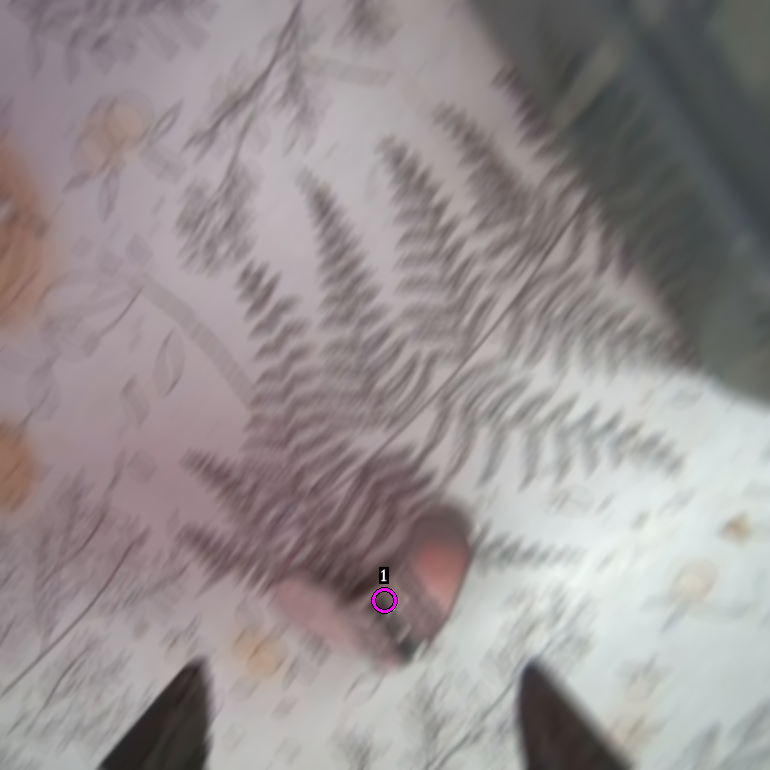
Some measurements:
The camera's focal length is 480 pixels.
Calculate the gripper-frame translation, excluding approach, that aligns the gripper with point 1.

right by 0.005 m and up by 0.001 m

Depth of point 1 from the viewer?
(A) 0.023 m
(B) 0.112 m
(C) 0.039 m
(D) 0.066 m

B

